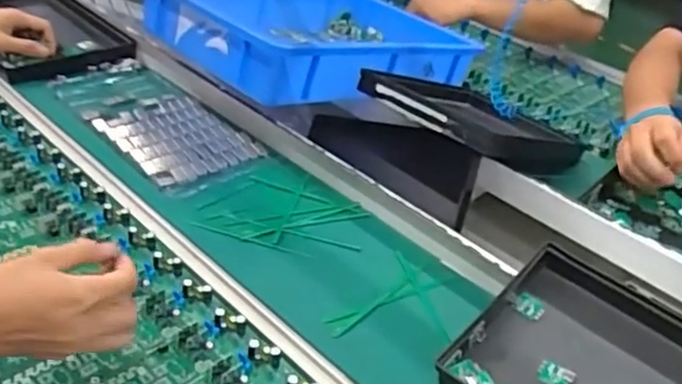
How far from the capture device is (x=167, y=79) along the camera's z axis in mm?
969

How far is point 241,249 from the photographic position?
2.262ft

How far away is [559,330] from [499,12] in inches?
28.36

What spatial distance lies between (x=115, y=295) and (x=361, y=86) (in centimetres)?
40.7

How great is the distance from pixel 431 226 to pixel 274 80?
250 millimetres

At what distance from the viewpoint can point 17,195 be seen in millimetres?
714

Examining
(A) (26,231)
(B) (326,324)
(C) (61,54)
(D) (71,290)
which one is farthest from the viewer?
(C) (61,54)

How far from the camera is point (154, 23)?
892 mm

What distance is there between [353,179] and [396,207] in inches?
2.46

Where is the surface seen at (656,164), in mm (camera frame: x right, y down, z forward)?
(361, -32, 787)

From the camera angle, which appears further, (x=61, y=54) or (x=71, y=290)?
(x=61, y=54)

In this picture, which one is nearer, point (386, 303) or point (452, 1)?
point (386, 303)

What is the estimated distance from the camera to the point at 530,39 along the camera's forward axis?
4.087ft

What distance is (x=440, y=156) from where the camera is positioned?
2.747 ft

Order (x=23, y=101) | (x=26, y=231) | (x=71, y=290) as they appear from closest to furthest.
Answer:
(x=71, y=290)
(x=26, y=231)
(x=23, y=101)

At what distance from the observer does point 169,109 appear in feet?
2.96

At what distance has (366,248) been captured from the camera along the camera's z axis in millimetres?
716

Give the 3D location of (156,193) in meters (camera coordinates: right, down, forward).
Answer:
(-0.205, 0.001, 0.748)

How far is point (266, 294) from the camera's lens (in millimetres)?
637

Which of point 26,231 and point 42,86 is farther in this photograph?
point 42,86

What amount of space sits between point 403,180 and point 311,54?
19.9 cm

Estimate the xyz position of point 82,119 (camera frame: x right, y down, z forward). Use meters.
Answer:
(-0.329, -0.092, 0.853)

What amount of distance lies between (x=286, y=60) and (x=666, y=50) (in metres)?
0.61
